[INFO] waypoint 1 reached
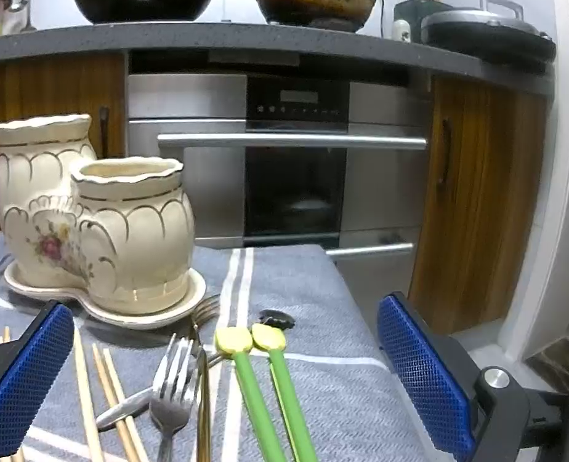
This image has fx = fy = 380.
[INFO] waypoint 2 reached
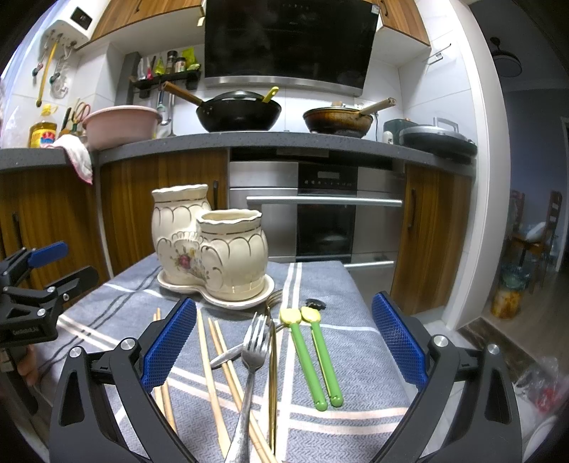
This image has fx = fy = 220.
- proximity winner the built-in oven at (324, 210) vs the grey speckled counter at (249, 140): The grey speckled counter.
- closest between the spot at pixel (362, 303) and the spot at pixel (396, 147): The spot at pixel (362, 303).
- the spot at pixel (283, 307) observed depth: 272 millimetres.
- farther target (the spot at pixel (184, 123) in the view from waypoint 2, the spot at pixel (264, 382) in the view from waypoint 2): The spot at pixel (184, 123) in the view from waypoint 2.
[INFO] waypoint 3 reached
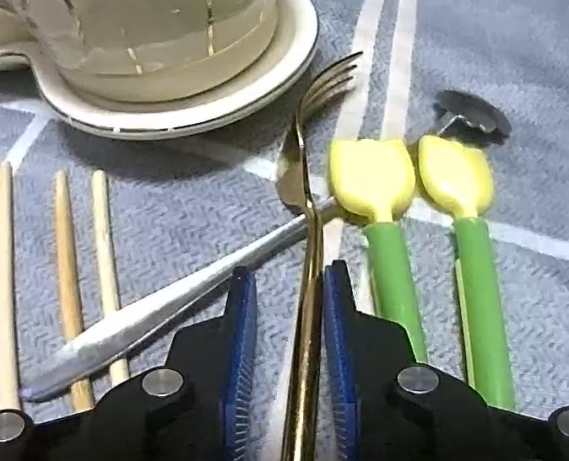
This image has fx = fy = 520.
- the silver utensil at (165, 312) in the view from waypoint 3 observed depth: 132 millimetres.
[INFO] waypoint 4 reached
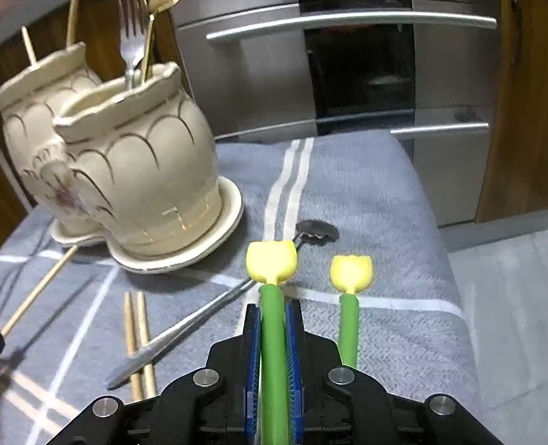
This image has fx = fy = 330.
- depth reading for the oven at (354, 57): 492 millimetres.
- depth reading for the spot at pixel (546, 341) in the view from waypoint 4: 532 millimetres.
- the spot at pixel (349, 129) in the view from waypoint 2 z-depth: 810 millimetres.
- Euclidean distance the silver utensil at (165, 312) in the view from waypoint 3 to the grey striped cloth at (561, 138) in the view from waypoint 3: 140 millimetres.
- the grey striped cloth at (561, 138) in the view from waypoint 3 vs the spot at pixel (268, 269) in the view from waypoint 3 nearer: The spot at pixel (268, 269) in the view from waypoint 3.
